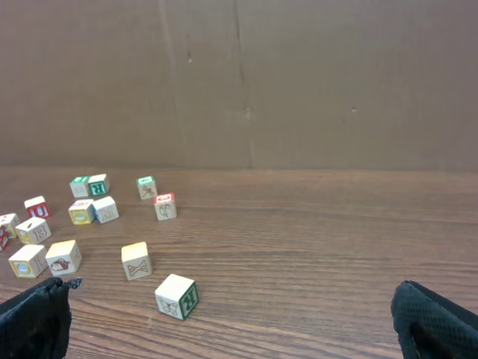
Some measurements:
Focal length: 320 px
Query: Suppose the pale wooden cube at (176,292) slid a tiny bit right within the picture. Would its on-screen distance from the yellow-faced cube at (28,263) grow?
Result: Yes.
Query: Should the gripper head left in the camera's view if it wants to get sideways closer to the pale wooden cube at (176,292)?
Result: Yes.
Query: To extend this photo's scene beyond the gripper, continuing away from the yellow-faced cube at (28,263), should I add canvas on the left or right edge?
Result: Right.
